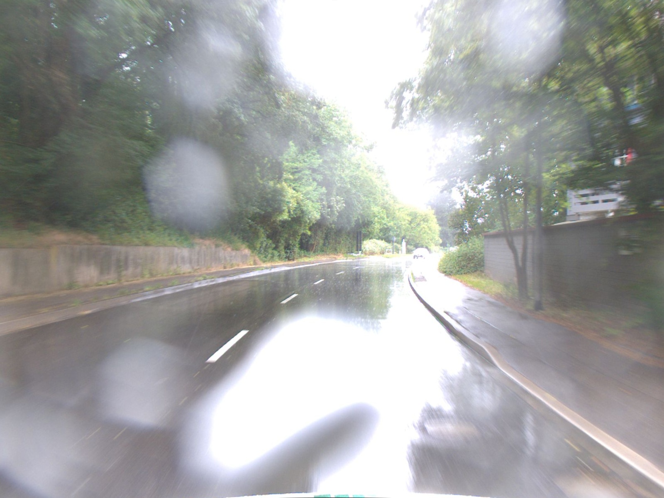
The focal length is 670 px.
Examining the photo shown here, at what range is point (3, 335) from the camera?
10485mm

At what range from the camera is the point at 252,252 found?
134ft

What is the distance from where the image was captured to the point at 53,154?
16.4m

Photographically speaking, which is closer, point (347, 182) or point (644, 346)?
point (644, 346)

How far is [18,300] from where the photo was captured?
47.7 ft

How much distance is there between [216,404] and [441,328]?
7281 mm

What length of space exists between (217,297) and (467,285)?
583 inches

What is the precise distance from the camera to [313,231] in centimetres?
6077

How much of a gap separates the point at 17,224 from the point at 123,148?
3.23m

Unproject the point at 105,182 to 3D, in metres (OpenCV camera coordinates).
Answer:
(-7.11, -1.99, 21.01)

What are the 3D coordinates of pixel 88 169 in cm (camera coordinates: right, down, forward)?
(-649, -203, 1783)

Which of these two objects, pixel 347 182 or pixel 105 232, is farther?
pixel 347 182

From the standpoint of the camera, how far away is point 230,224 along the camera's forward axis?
39.6 meters

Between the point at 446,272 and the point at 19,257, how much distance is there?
20613 mm

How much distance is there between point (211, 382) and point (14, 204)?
13.1 meters

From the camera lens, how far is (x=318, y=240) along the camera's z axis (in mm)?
63487

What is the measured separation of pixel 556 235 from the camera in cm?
1696

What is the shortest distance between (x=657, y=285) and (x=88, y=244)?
15.0 m

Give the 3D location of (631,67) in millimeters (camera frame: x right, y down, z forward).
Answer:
(4799, -2773, 10722)

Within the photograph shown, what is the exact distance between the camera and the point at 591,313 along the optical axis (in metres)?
12.2

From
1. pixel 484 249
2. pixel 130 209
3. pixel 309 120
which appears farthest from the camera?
pixel 309 120

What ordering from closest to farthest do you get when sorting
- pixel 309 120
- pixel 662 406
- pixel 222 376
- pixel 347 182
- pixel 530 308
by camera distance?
pixel 662 406, pixel 222 376, pixel 530 308, pixel 309 120, pixel 347 182

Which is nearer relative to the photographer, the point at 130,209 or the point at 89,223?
the point at 89,223
